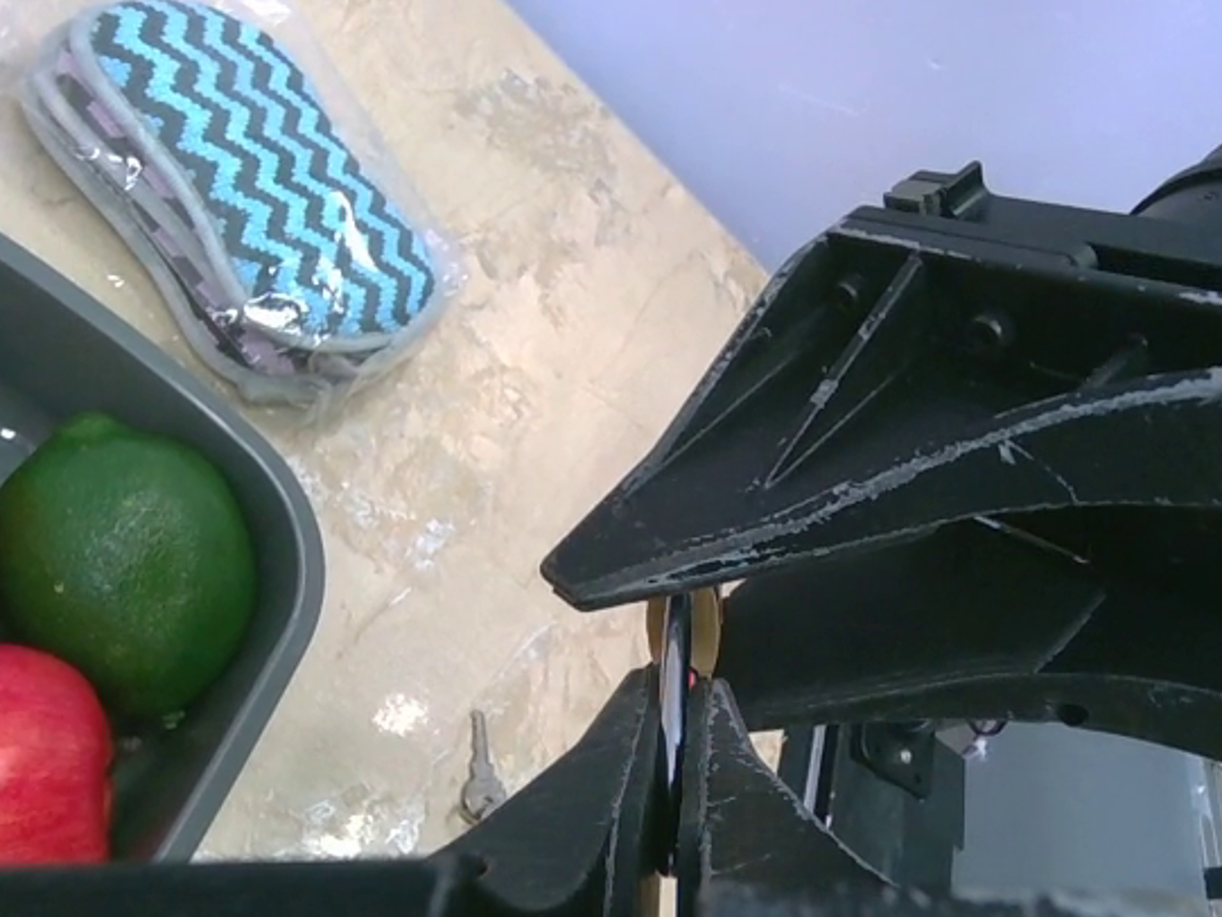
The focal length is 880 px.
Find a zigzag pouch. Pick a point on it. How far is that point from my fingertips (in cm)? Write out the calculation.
Where the fingertips would meet: pixel (677, 690), depth ≈ 14.8 cm
Zigzag pouch: pixel (297, 278), depth ≈ 31.8 cm
Ahead = object depth - fingertip depth = 31.8 - 14.8 = 17.0 cm
Right of the fingertips ≈ -14.8 cm
Down from the fingertips ≈ -12.1 cm
Distance = sqrt(ahead^2 + right^2 + down^2) = sqrt(17.0^2 + (-14.8)^2 + (-12.1)^2) = 25.6 cm
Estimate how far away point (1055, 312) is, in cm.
12.9
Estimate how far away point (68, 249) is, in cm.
32.1
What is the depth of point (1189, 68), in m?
0.56
